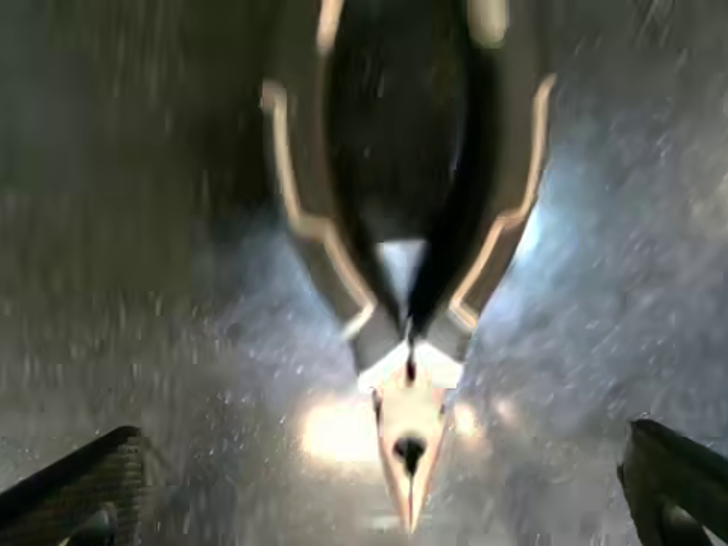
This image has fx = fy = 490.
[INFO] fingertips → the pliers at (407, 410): 3.5 centimetres
